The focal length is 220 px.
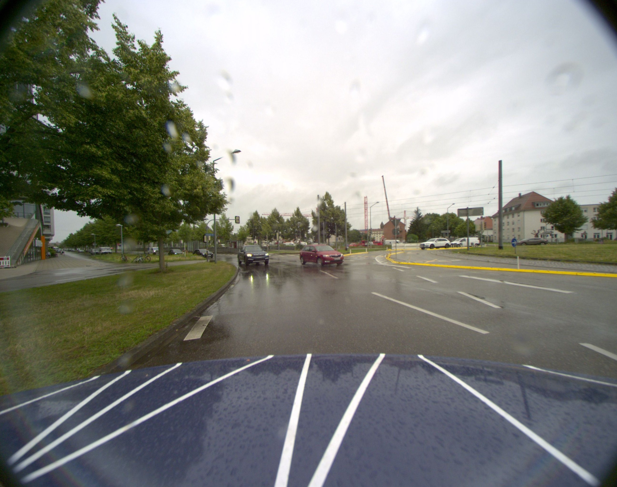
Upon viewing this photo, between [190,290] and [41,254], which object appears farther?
[41,254]

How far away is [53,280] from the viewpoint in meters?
12.3

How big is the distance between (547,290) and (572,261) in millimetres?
6778

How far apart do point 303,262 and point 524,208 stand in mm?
97105

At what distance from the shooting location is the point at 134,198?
7.04 m

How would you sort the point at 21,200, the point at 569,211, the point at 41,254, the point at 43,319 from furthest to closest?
the point at 569,211
the point at 41,254
the point at 21,200
the point at 43,319

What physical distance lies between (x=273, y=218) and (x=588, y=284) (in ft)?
213

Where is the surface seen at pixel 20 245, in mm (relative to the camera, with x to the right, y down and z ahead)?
(-32769, -67, 24565)

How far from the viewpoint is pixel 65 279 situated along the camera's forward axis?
12717 mm

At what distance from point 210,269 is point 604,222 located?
238 ft

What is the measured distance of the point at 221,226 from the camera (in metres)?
45.4

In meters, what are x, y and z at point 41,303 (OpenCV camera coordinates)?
(-9.05, 1.95, 7.32)

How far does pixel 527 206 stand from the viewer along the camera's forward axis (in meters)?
75.4

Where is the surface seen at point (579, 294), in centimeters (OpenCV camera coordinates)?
(689, 123, 554)

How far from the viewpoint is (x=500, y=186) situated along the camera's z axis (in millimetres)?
20601

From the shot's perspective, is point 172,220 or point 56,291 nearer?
point 56,291

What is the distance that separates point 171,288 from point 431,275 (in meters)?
11.0

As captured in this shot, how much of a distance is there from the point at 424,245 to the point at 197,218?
32.5 meters

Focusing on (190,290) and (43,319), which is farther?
(190,290)

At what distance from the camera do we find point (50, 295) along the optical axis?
8.64m

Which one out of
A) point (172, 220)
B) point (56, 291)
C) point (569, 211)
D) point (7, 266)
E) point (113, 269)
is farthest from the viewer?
point (569, 211)

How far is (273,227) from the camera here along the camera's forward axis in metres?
66.4

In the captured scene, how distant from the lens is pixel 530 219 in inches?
2975
